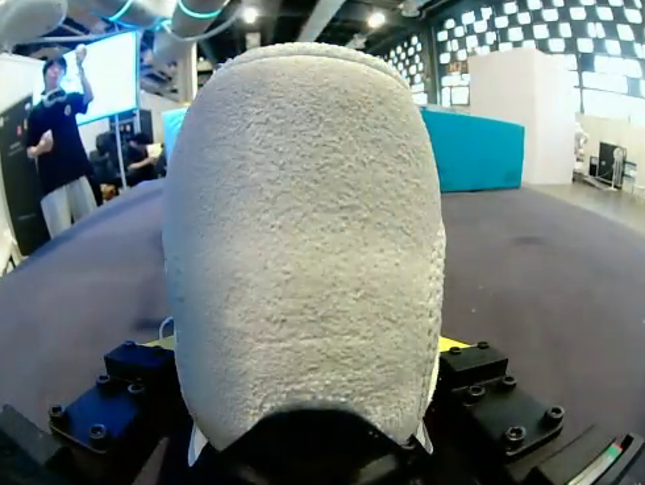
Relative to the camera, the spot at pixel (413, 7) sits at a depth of 166.5 inches.
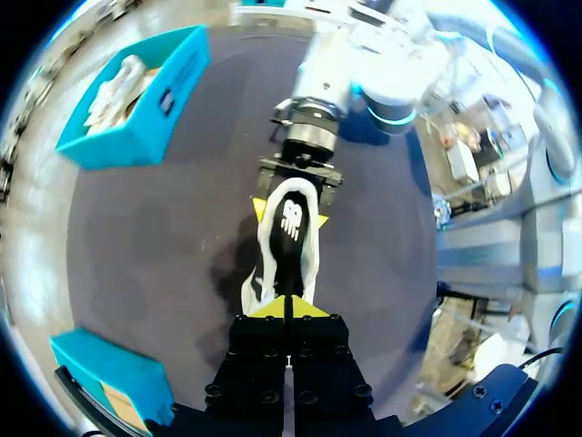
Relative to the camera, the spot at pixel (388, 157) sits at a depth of 15.8 inches.
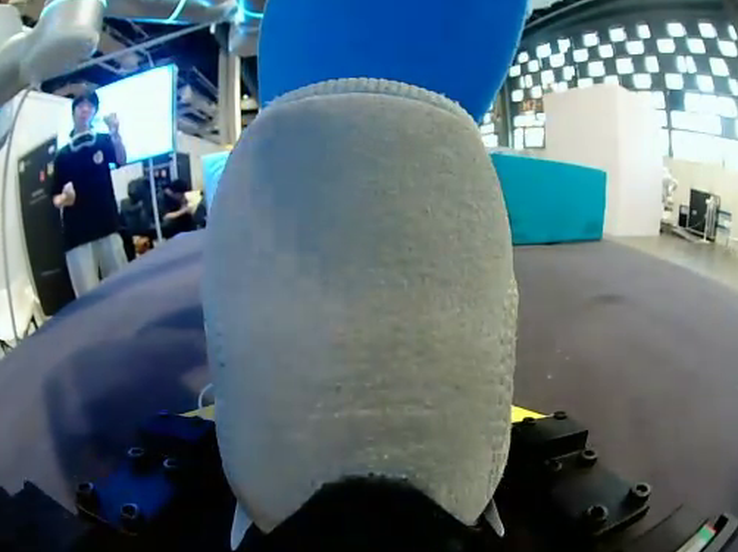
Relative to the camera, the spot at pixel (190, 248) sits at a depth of 22.1 inches.
